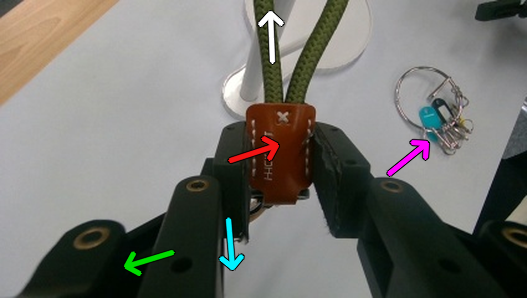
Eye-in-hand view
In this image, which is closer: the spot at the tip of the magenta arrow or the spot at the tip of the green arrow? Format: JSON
{"answer": "spot at the tip of the green arrow"}
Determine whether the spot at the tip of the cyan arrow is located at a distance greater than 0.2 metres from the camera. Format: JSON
{"answer": true}
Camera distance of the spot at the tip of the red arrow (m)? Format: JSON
{"answer_m": 0.092}
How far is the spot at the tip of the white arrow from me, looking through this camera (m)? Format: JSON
{"answer_m": 0.090}
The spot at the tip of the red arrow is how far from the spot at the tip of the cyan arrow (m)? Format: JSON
{"answer_m": 0.217}
